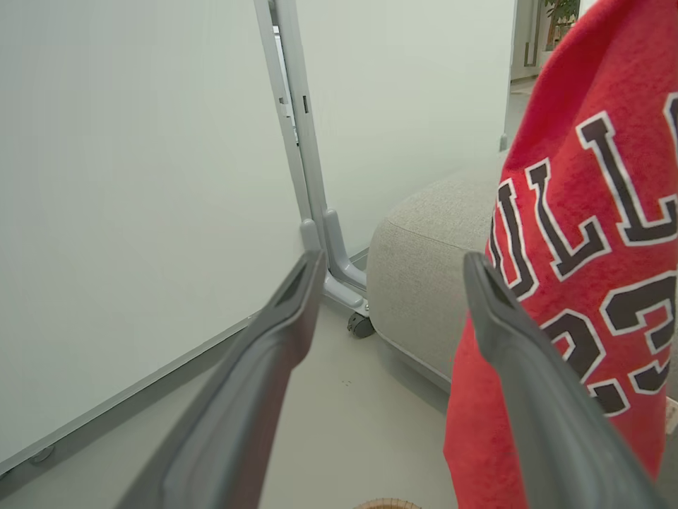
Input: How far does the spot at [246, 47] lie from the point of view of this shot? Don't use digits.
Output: Twenty-five inches.
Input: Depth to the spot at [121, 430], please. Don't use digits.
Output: Twenty-seven inches.
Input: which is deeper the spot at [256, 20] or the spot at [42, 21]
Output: The spot at [256, 20].
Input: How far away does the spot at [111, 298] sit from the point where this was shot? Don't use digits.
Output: Twenty-four inches.
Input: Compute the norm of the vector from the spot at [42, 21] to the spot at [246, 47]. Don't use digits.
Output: Eleven inches.
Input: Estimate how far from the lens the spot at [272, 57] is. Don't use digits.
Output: Twenty-six inches.
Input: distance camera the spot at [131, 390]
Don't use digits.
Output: Twenty-seven inches.
